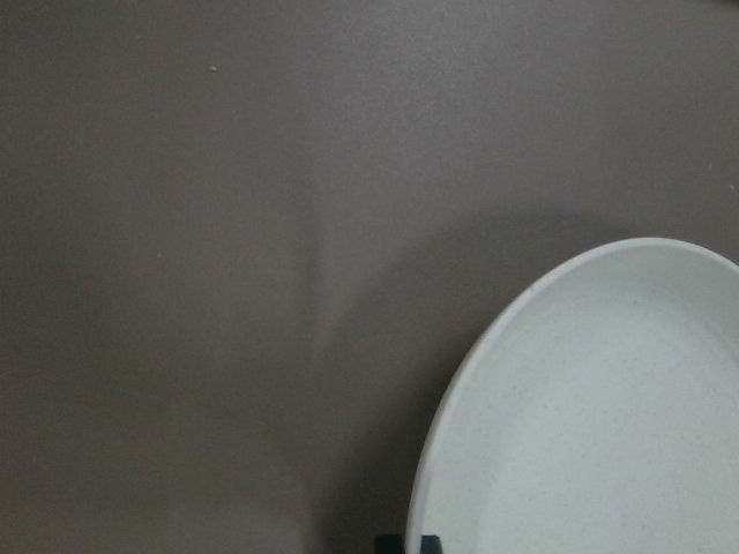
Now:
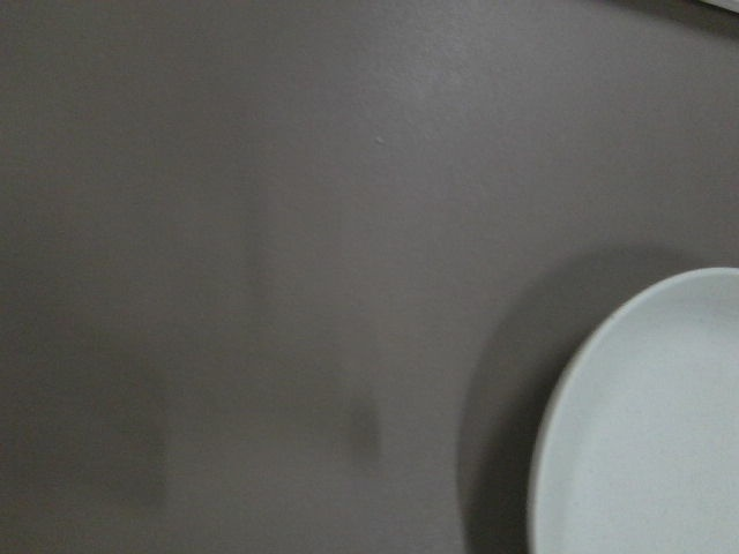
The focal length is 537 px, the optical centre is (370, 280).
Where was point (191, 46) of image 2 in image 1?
out of view
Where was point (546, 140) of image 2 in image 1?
[430, 81]
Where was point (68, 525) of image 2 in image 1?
out of view
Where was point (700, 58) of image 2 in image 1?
out of view
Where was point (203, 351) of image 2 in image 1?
out of view
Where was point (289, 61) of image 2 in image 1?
out of view
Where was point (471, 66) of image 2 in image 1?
out of view
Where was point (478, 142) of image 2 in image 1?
[346, 79]
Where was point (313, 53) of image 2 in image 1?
out of view
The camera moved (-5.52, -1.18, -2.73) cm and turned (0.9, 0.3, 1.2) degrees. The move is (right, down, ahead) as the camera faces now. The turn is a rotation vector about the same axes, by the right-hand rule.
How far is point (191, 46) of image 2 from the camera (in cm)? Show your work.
In image 1: out of view, so can't triangulate
Estimated depth ≈ 19.2 cm
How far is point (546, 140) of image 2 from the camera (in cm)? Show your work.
In image 1: (430, 81)
Lens distortion: small
Without the rotation = (430, 81) rotated by (-0.9, -0.3, -1.2) degrees = (423, 89)
Parallax in x = 423 - 546 = -123 px
Pixels from centre = 423 - 370 = 53 px
Depth = (focal length * move right - pixels from centre * move ahead) / parallax = (537 * (-5.52) - 53 * (-2.73)) / (-123) = (-2964.24 - (-144.69)) / (-123) = -2819.55 / (-123) = 22.9 cm
